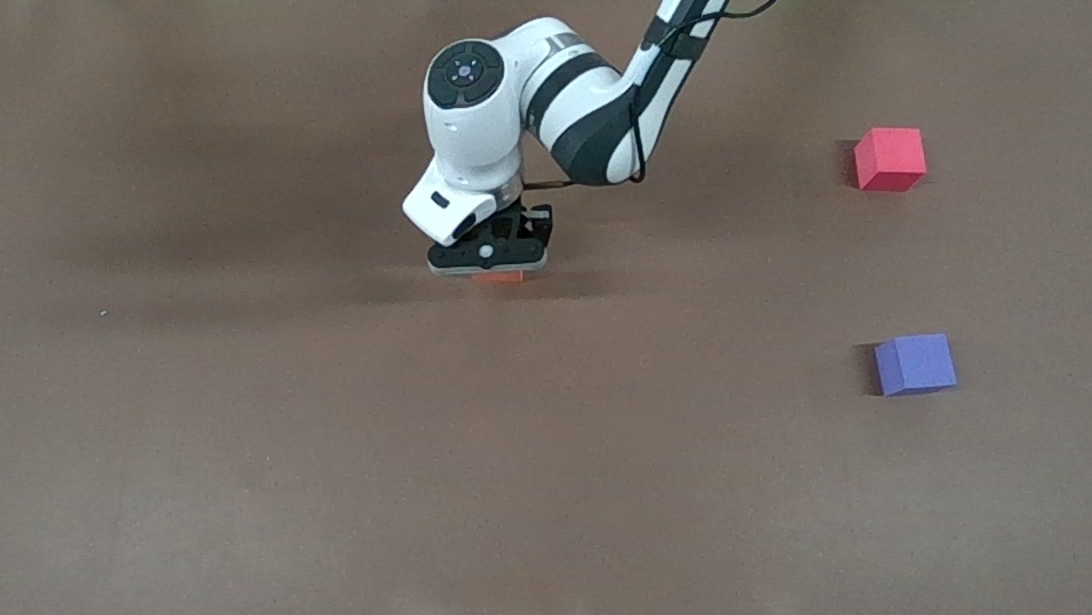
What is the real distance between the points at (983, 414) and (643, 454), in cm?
40.9
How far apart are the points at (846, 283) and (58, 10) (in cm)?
115.3
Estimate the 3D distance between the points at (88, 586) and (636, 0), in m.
1.023
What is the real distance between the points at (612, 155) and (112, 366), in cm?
69.3
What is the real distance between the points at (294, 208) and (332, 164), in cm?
7.9
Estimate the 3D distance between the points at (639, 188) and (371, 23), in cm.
44.9
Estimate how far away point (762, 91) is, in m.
1.198
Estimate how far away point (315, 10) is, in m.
1.263
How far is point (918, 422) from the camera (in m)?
1.044
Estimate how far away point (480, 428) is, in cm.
105.2
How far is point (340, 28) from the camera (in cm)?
125.5
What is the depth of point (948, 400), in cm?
105.1
